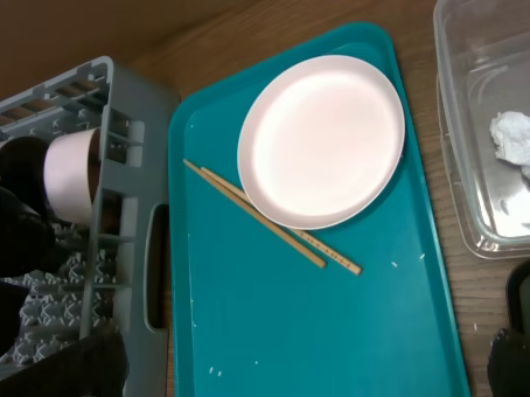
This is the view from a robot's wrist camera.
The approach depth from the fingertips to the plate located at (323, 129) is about 33 centimetres.
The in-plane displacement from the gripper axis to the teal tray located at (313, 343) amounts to 1 centimetre to the right and 20 centimetres down.
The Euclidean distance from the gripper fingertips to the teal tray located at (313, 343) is 29 centimetres.
